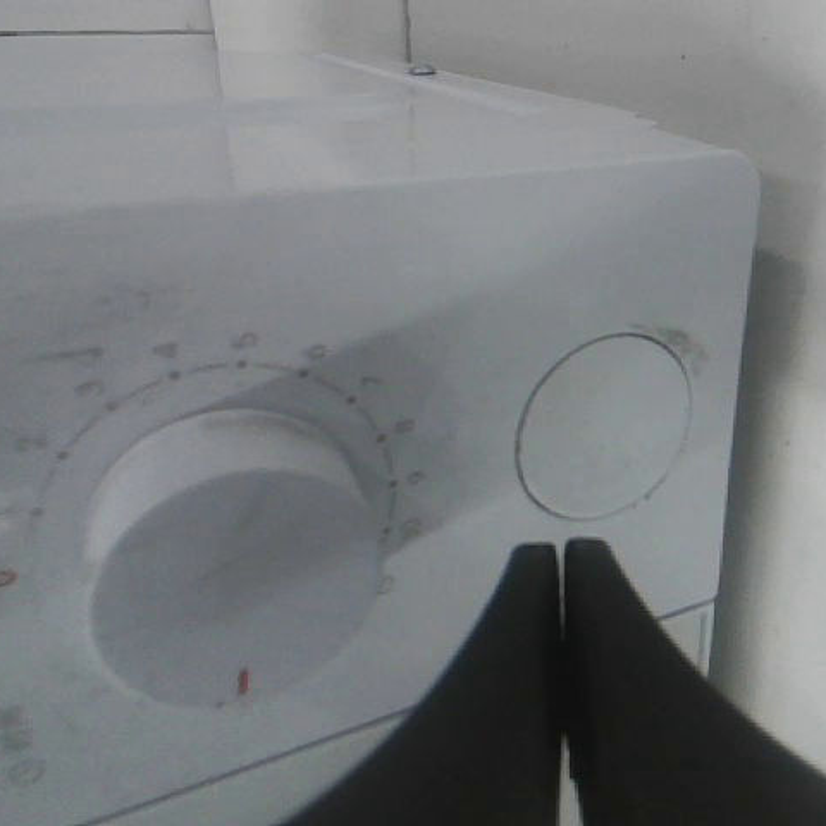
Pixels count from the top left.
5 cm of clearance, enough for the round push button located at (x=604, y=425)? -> yes
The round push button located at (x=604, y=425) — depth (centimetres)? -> 14.9 cm
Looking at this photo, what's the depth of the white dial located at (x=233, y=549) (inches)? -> 4.3 in
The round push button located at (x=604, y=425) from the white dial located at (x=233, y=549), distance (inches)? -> 2.6 in
